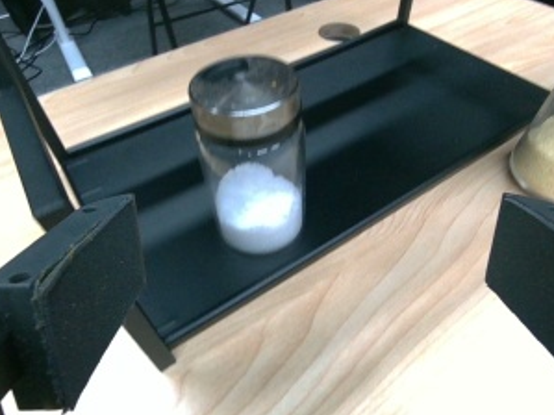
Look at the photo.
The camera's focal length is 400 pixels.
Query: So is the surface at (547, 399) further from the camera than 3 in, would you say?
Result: yes
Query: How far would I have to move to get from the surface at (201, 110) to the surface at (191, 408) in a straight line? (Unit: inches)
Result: 5.6 in
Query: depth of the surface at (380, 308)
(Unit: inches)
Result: 9.0 in
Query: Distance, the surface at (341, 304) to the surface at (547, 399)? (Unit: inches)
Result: 4.3 in
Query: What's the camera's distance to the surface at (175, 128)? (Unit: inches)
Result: 13.7 in
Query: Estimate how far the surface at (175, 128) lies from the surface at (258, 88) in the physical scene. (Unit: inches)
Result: 7.1 in
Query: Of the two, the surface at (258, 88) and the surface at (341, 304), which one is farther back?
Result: the surface at (341, 304)
